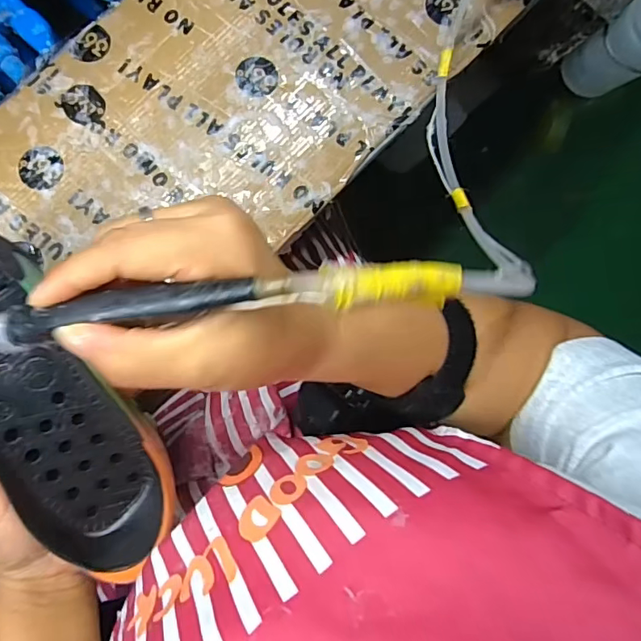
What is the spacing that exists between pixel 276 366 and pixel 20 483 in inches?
7.10

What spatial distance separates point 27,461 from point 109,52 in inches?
11.90

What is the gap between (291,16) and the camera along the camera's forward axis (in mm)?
376

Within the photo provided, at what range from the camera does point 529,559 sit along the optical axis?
0.652 feet

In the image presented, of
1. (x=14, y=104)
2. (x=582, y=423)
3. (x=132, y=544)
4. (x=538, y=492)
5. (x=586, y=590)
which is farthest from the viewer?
(x=14, y=104)

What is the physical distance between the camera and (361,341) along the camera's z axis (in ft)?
0.74

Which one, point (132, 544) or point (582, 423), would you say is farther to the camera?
point (132, 544)

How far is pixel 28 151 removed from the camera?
33.6 centimetres

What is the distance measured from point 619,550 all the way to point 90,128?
0.39 metres

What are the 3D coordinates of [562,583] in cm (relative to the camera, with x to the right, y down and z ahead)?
(7.6, 8.4, 19.2)

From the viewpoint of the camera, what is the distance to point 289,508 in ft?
0.75

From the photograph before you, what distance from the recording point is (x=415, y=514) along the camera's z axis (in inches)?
8.40

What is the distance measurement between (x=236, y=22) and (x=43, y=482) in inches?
14.05

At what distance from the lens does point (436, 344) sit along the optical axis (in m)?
0.26

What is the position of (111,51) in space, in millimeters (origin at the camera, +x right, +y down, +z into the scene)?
(-167, -215, 349)

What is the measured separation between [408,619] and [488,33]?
42.1 cm

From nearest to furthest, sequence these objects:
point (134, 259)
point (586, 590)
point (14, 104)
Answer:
1. point (134, 259)
2. point (586, 590)
3. point (14, 104)

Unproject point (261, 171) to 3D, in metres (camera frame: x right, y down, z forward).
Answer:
(-0.048, -0.118, 0.370)

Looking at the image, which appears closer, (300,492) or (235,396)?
(300,492)

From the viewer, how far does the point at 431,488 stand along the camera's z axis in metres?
0.23

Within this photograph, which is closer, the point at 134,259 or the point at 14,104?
the point at 134,259

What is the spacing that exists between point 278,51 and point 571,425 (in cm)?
32.3

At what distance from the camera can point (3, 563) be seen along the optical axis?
0.27m
